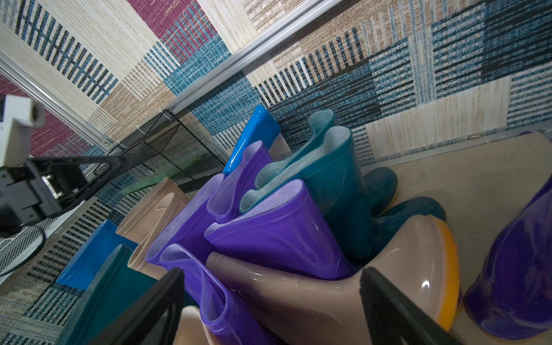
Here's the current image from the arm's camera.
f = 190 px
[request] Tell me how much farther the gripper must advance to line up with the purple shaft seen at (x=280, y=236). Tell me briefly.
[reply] 11.7 cm forward.
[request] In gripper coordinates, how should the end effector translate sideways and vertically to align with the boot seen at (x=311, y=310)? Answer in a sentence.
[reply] Aligning the claw with the boot seen at (x=311, y=310) in the gripper's own frame takes 4.9 cm right and 17.4 cm down.
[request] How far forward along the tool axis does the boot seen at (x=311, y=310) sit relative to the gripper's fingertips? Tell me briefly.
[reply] 8.6 cm or so.
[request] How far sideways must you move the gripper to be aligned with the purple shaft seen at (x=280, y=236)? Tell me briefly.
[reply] Close to 0.8 cm right.
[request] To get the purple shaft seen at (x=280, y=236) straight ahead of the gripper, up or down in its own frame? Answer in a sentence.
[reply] For pointing at the purple shaft seen at (x=280, y=236), the required vertical shift in gripper coordinates is down.
